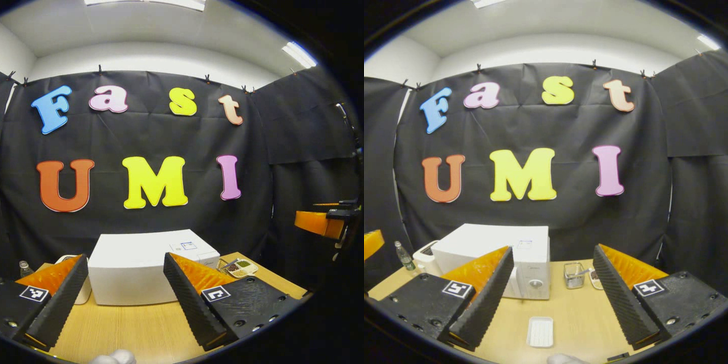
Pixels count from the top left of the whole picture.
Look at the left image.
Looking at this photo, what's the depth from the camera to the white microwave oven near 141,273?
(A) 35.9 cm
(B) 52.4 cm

A

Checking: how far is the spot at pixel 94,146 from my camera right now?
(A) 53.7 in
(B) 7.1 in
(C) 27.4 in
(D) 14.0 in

C

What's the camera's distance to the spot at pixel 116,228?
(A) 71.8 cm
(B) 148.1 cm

A

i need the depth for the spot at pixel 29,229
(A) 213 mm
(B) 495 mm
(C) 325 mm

B

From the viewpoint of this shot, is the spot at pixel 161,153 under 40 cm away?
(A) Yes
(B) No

B

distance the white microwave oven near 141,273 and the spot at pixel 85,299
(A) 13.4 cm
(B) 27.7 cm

B

